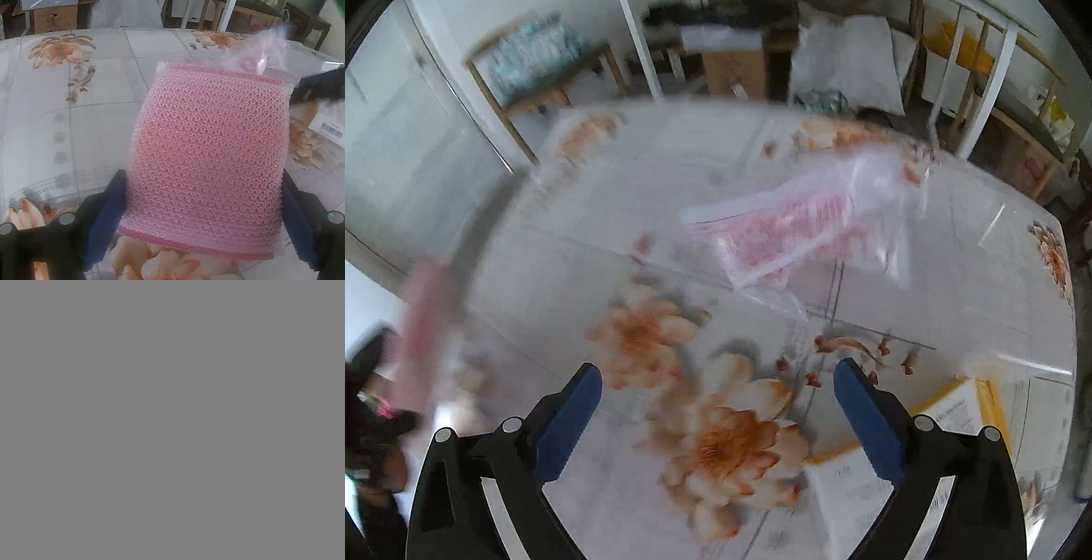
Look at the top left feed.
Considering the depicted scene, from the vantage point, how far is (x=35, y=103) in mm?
232

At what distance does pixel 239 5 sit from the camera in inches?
41.71

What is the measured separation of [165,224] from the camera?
11.0 centimetres

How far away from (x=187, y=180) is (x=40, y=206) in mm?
135

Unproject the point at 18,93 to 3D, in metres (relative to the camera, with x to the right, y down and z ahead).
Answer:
(-0.199, -0.052, 0.246)

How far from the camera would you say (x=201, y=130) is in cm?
11.9

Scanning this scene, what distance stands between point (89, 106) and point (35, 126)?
0.217 feet

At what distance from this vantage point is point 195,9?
5.210 ft

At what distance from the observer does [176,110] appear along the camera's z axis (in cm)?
12.6

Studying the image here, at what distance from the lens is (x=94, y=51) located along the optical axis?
32.0cm

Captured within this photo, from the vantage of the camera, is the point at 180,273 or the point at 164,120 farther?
the point at 180,273

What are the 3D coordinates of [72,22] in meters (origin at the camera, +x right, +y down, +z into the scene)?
(-0.512, -0.554, 0.969)

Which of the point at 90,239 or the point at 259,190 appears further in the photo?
the point at 259,190

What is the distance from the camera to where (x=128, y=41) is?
36.2cm

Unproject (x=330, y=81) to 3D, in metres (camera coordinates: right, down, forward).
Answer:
(0.133, -0.047, 0.159)

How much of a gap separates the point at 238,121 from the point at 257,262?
123 mm

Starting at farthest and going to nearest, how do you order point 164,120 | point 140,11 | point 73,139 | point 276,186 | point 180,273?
1. point 140,11
2. point 73,139
3. point 180,273
4. point 164,120
5. point 276,186

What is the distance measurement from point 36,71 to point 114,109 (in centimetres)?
13.8

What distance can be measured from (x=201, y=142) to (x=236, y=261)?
110 mm

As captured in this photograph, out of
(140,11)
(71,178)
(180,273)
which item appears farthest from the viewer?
(140,11)

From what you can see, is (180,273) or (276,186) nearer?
(276,186)

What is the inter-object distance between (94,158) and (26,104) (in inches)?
4.71

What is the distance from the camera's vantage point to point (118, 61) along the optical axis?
1.033 feet
